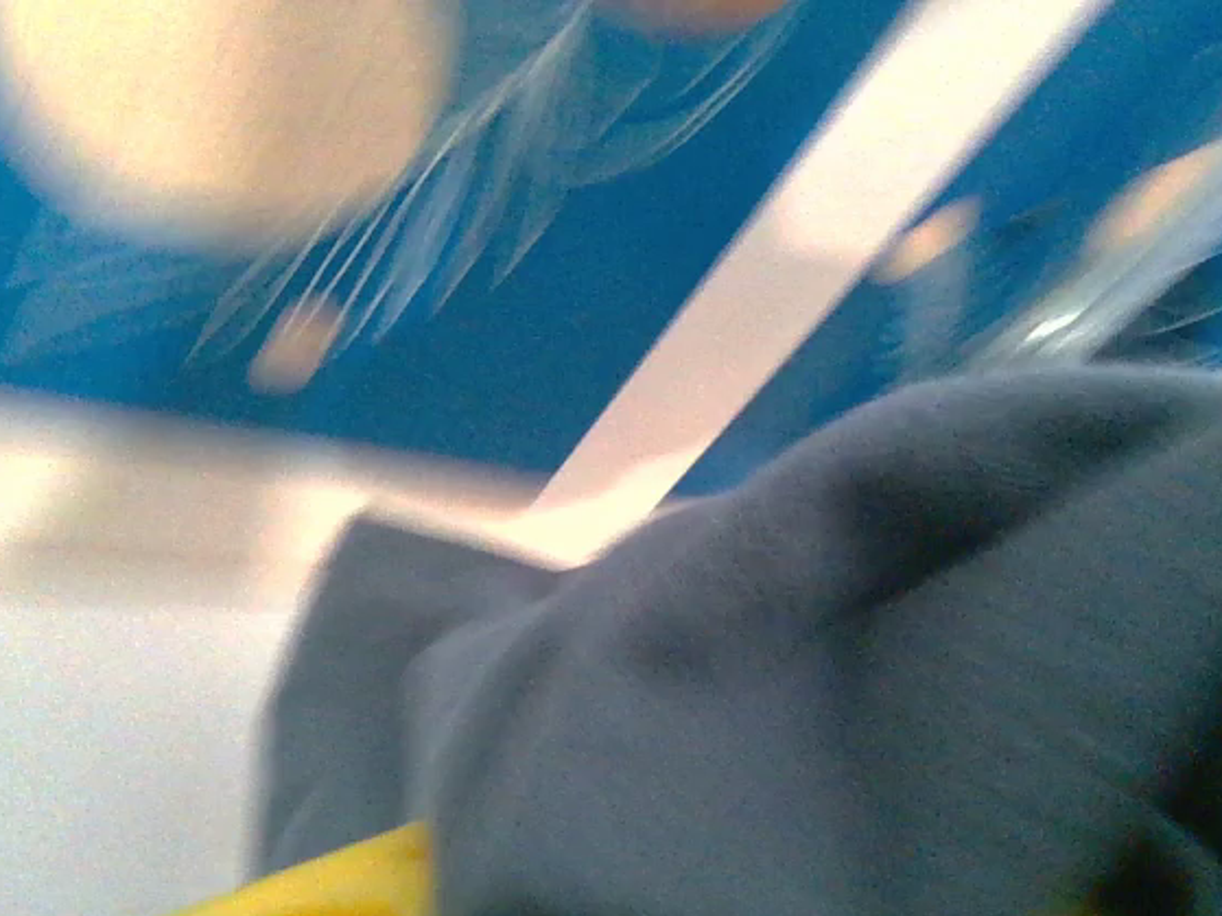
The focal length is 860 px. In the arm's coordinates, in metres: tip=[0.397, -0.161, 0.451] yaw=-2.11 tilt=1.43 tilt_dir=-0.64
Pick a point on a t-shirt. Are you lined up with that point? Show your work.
T-shirt: pixel (853, 700)
Spot straight below the gripper: (649, 843)
Offset right in the picture ~ -0.004 m
Offset up in the picture ~ -0.008 m, after correcting for the viewing angle (in raw pixels, the point is above the landing spot)
Picture right, in the arm's axes = (cos(yaw), sin(yaw)) = (cos(-2.11), sin(-2.11)) = (-0.513, -0.858)
Picture up, in the arm's axes = (-sin(yaw), cos(yaw)) = (0.858, -0.513)
Move = offset right * picture right + offset up * picture up = -0.004 * (-0.513, -0.858) + (-0.008) * (0.858, -0.513) = (-0.005, 0.008) m
Goal = tip + move = (0.397, -0.161) + (-0.005, 0.008) = (0.392, -0.153) m
Distance to move = sqrt((-0.005)**2 + 0.008**2) = 0.009 m
Lined up (within 0.02 m)? 0.009 < 0.02, so yes
